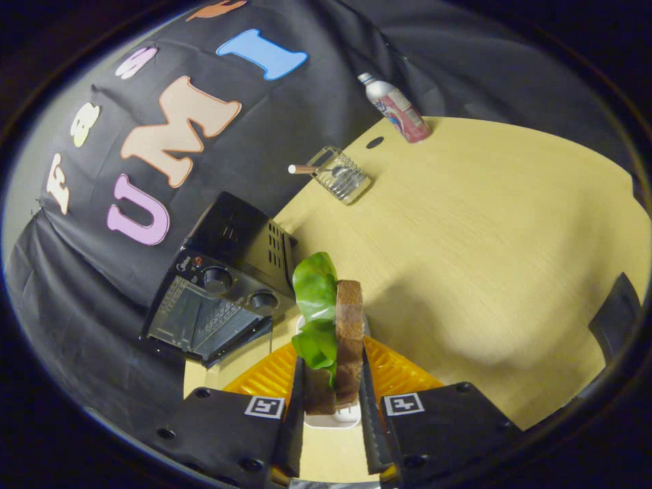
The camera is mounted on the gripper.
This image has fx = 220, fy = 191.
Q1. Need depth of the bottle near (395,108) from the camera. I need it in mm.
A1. 308 millimeters

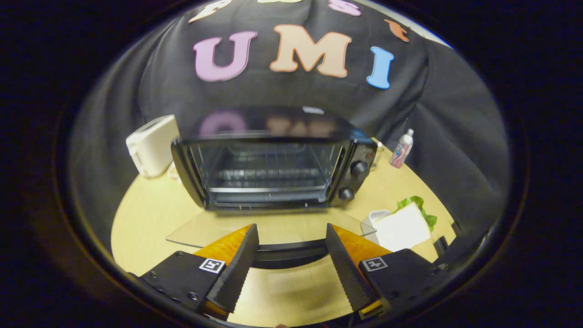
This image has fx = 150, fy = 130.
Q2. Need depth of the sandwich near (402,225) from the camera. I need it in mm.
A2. 213 millimeters

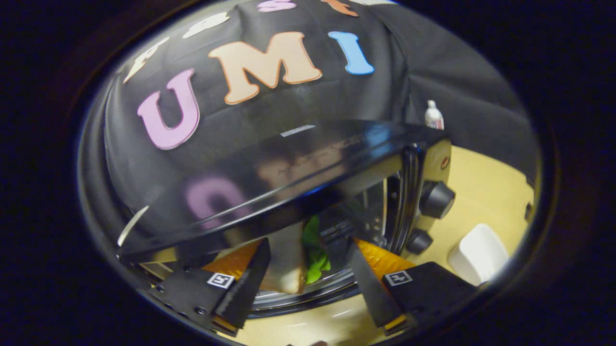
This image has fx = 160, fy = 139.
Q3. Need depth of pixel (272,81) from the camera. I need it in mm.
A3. 409 millimeters

